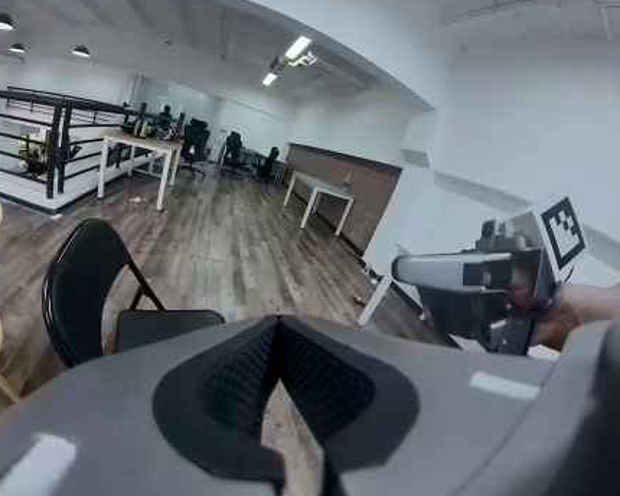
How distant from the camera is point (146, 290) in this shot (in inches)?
25.65

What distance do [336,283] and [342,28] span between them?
245.1 cm

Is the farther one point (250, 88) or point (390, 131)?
point (250, 88)

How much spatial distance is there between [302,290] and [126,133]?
8.314 feet

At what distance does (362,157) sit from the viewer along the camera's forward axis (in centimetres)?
342.5

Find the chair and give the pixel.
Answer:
(97, 302)

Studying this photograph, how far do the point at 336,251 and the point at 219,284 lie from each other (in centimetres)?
192.5

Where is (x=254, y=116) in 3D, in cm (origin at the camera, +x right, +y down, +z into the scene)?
(-139.6, -343.7, 486.2)

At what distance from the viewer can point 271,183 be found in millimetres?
5807

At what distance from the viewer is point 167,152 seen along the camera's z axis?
5.872 ft

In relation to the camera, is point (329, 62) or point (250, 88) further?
point (250, 88)

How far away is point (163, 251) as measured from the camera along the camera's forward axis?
1.562m

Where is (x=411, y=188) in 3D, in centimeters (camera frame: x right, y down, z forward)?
(123.6, -68.3, 246.2)

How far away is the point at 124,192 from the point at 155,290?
1797 millimetres

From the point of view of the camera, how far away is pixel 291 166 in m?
5.834

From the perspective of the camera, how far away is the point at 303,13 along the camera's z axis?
1135mm

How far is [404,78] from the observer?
67.31 inches

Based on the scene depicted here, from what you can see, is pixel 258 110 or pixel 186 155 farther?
pixel 258 110
